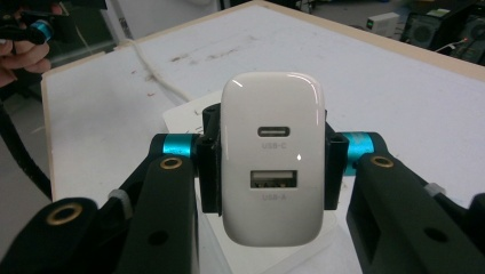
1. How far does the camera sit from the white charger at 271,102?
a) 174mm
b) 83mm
b
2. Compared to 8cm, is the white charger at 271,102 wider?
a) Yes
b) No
b
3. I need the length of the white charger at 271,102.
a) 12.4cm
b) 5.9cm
b
